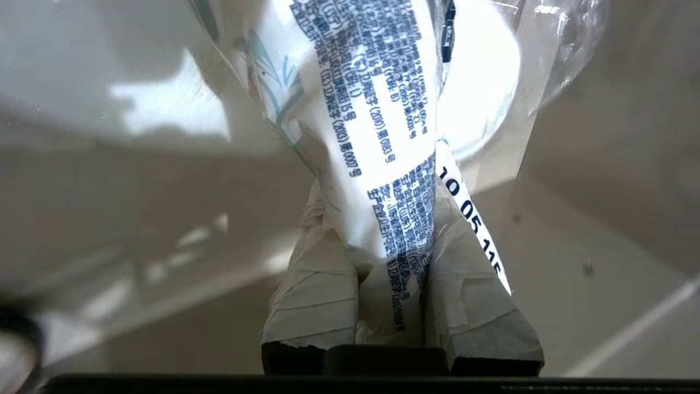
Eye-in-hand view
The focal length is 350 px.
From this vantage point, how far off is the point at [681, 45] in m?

0.213 m

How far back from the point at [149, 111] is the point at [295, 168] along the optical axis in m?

0.057 m

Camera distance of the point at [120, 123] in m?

0.146 m

